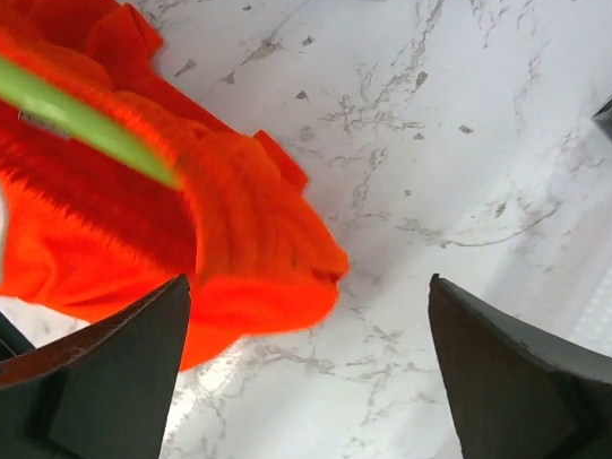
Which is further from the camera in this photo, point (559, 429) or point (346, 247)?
point (346, 247)

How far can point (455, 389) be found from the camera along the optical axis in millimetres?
124

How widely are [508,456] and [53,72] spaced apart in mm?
182

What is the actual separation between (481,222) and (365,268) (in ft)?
0.346

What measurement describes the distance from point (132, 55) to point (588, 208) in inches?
15.55

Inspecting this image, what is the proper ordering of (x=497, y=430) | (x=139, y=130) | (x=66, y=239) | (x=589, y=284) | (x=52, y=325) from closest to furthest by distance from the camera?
(x=497, y=430)
(x=139, y=130)
(x=589, y=284)
(x=66, y=239)
(x=52, y=325)

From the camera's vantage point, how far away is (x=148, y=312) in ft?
0.378

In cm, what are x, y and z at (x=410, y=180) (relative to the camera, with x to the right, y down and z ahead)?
(8.7, -4.1, 36.7)

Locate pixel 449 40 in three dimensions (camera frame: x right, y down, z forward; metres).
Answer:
(0.121, -0.159, 0.367)

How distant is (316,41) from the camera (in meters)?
0.364

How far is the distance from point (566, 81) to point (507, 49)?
5.8cm

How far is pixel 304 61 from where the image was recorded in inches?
14.33

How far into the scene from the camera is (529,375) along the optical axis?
0.080 meters

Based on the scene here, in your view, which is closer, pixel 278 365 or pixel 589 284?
pixel 589 284

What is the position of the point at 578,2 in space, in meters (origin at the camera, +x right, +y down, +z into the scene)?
(0.234, -0.194, 0.370)

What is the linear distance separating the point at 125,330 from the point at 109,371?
0.011 meters

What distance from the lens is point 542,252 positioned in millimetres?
371

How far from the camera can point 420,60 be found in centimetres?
36.7

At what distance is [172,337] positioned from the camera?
0.133 meters

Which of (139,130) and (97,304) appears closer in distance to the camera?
(139,130)

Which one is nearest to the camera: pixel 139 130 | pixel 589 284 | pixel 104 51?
pixel 139 130

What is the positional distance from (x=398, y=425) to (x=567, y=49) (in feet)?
1.152

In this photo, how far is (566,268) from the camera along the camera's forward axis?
0.371m
